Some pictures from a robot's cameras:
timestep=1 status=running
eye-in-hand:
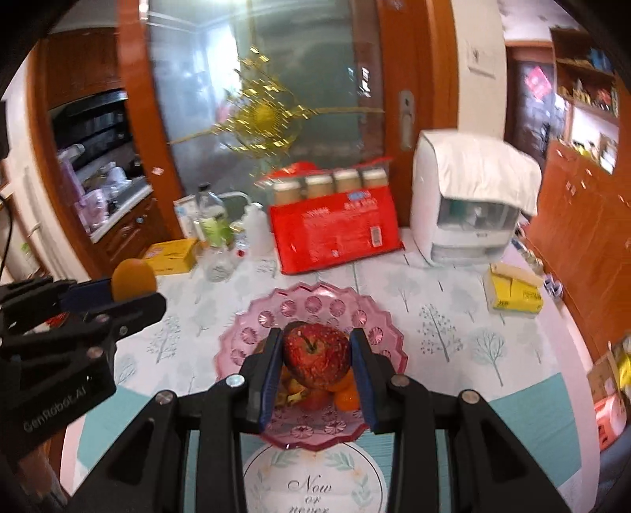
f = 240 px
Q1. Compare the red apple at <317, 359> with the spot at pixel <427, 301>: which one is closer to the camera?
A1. The red apple at <317, 359>, I think.

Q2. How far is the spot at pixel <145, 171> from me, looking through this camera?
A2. About 57.2 centimetres from the camera.

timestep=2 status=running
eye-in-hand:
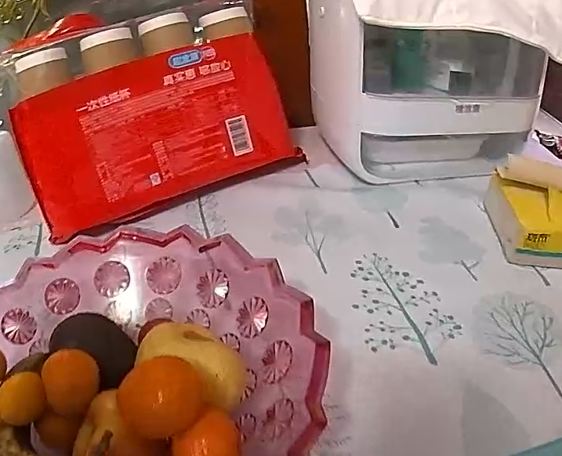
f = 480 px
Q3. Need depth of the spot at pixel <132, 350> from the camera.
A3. Around 30.4 centimetres.

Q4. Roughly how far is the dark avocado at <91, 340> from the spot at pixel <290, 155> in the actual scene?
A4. Roughly 32.9 centimetres.

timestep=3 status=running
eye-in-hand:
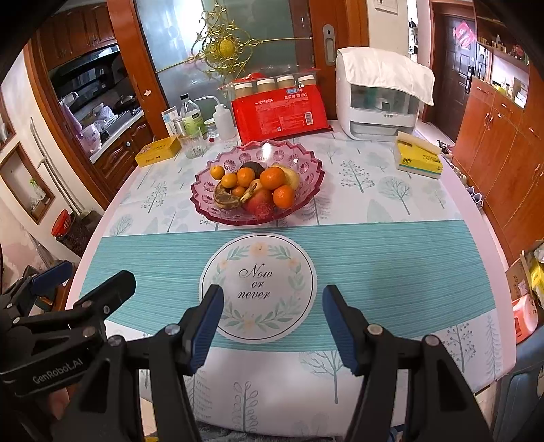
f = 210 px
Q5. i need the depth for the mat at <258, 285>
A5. About 33.9 centimetres from the camera.

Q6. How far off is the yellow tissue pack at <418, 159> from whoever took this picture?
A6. That's 41.5 centimetres.

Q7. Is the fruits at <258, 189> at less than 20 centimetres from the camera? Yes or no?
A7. No.

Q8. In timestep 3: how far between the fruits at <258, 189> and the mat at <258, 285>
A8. Just about 17.4 centimetres.

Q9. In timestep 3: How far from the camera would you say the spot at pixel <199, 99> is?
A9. I'd say 54.7 centimetres.

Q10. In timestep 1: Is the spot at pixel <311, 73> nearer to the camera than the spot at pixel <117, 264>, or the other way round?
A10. Going with the spot at pixel <311, 73>.

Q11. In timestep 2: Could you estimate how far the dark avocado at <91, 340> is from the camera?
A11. Roughly 29.7 centimetres from the viewpoint.

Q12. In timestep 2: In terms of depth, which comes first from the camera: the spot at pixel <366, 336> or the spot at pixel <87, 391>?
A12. I'd say the spot at pixel <87, 391>.

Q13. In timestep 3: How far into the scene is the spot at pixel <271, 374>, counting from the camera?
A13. Roughly 24.9 centimetres.

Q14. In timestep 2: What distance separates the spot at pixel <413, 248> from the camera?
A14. It's 45.0 centimetres away.

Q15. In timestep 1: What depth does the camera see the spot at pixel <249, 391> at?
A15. 7.6 centimetres, roughly.

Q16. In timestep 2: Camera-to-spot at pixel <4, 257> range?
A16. Its depth is about 46.7 centimetres.

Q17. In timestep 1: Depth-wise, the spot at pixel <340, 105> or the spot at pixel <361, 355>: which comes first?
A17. The spot at pixel <361, 355> is nearer.

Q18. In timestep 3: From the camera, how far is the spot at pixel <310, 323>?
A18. 28.9 centimetres or so.

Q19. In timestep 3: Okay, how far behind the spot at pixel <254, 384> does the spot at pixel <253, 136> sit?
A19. 32.8 centimetres behind.

